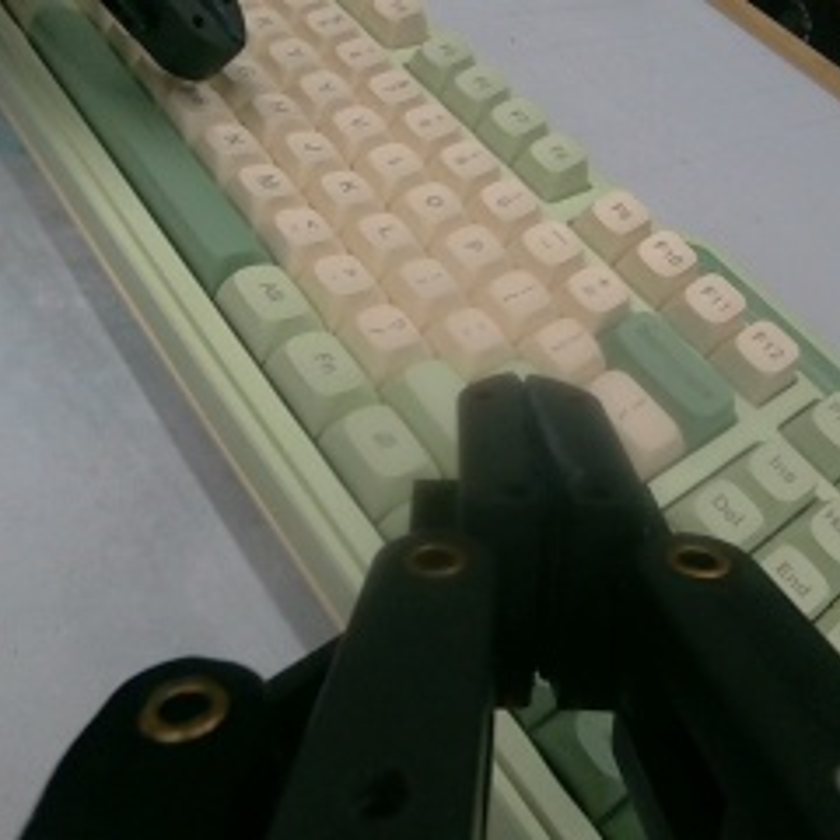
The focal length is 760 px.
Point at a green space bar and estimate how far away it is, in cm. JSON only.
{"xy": [218, 243], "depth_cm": 18.2}
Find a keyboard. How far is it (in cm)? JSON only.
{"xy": [372, 243], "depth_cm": 19.4}
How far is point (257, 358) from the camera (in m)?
0.174
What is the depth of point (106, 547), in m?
0.159
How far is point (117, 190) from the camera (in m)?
0.194
